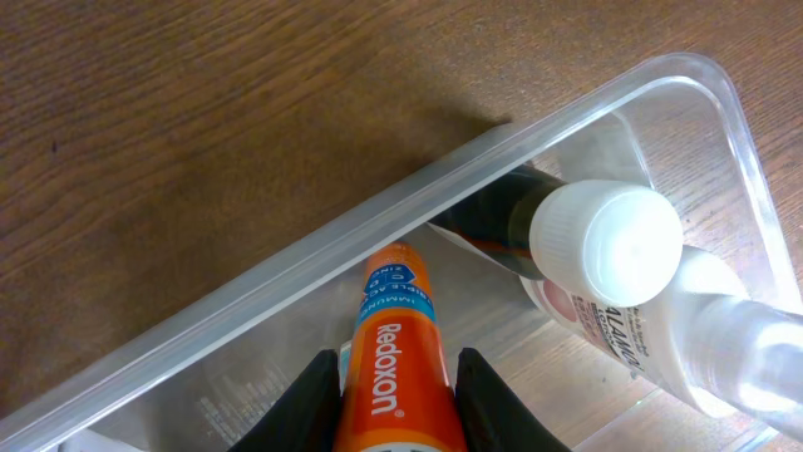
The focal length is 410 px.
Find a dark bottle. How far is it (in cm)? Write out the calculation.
Location: (489, 219)
Edges: (484, 254), (527, 167)
Span in the image = √((527 − 484)² + (254 − 167)²) = 97 px
Physical span ≈ 3.1 cm
Depth = focal length × physical span ÷ span in the image = 410 × 3.1 ÷ 97 = 13.1 cm
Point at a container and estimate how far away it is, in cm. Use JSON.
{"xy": [654, 132], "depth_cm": 13.8}
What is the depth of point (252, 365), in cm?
20.2
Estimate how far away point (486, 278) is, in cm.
21.7
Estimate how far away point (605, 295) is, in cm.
9.4
